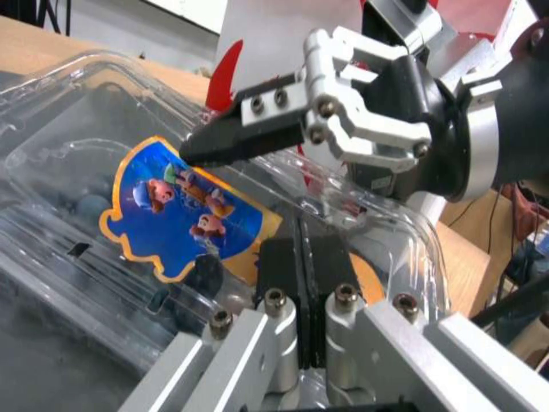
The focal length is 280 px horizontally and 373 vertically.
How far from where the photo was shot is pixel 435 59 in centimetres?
14.3

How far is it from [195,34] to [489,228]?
2812mm

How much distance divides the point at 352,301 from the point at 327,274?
16 mm

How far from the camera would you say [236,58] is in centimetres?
32.9

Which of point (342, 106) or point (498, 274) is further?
point (498, 274)

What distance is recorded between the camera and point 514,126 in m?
0.13

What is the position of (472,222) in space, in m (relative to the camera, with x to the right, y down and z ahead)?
(0.941, 0.052, 1.311)

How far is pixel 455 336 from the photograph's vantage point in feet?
0.25

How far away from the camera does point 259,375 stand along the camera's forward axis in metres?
0.08

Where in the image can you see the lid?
[143,172]

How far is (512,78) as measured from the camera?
128 millimetres

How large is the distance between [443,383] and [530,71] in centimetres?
12.7

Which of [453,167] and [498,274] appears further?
[498,274]

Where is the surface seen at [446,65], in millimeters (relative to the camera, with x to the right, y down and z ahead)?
(85, -52, 135)

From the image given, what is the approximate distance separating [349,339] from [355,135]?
0.06 m

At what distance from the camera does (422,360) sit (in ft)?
0.23

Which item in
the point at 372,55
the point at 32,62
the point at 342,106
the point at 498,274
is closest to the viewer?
the point at 342,106

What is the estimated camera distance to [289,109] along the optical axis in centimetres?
11.2
